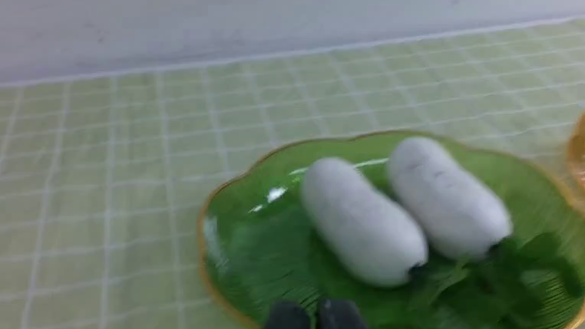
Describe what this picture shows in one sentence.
Two thick, white, rounded cylindrical objects rest on a shiny green plate with a golden rim beside some dark green leaves, on a pale green checked surface.
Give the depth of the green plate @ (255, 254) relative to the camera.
45.4 cm
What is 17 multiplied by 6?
17 multiplied by 6 is 102.
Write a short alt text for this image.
White rounded objects on a green plate
